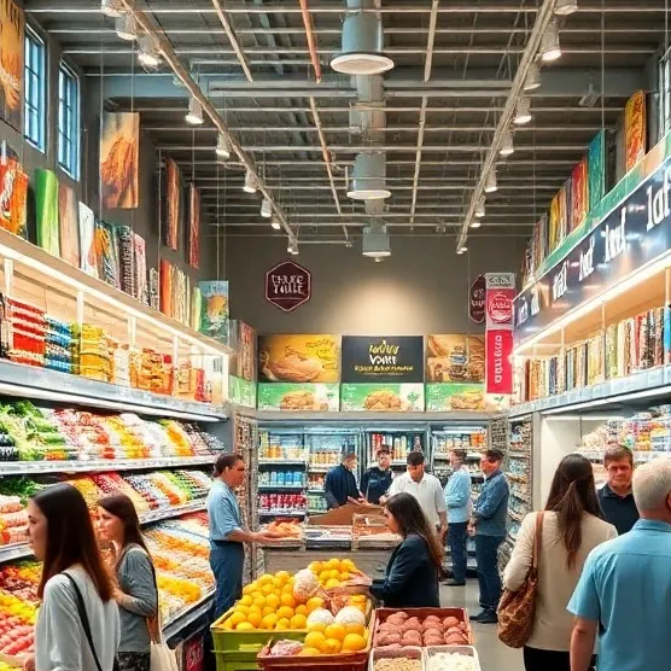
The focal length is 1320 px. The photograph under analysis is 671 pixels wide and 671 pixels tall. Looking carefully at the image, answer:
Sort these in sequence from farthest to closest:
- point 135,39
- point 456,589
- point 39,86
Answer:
point 456,589 > point 39,86 > point 135,39

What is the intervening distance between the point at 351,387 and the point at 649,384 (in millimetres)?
16217

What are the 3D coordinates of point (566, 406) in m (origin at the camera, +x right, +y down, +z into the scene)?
(2.22, 0.68, 12.63)

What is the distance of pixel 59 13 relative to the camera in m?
14.0

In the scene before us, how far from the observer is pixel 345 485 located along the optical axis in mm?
18374

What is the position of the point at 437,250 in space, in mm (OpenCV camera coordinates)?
(2005, -1672, 25825)

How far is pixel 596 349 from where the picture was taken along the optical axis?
11.4m

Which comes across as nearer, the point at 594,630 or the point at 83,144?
the point at 594,630

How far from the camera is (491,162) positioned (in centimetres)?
1579

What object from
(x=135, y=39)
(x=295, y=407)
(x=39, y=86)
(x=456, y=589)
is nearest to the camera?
(x=135, y=39)

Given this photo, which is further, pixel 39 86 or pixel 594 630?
pixel 39 86

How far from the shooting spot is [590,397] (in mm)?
10737

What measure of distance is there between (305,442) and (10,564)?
14405mm

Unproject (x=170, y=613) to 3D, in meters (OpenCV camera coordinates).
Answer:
(-1.10, 1.87, 8.83)

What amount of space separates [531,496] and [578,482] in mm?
9786

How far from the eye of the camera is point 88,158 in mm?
16407

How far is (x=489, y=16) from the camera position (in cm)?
1384

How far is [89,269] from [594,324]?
5295mm

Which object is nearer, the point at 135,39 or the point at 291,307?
the point at 135,39

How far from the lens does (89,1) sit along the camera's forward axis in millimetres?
13761

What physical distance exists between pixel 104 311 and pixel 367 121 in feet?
17.4

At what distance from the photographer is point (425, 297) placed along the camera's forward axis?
25687 mm

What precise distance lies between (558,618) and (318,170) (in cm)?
1602
